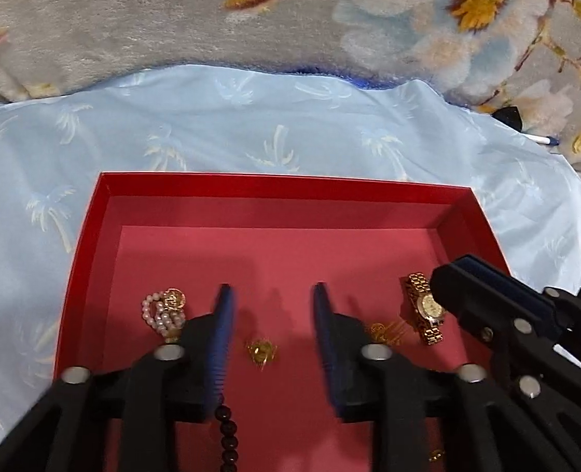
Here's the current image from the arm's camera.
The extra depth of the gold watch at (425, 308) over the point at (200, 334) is 9.3 cm.
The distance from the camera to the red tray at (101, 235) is 15.0 cm.
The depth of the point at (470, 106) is 32.6 cm.
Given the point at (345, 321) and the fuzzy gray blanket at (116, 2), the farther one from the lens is the fuzzy gray blanket at (116, 2).
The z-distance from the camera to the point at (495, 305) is 9.5 cm.
